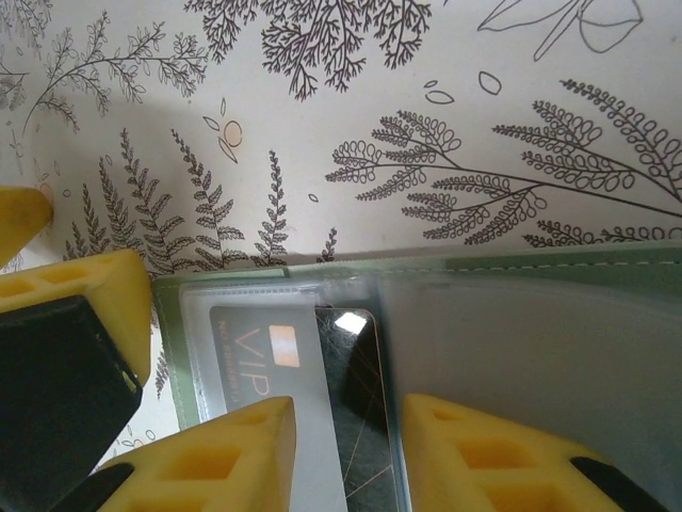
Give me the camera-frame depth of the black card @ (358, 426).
approx. 10.8 cm
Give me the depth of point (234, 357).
approx. 13.1 cm
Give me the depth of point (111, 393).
approx. 10.4 cm
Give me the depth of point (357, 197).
approx. 10.1 cm
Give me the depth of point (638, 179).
approx. 7.0 cm
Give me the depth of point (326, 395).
approx. 11.3 cm
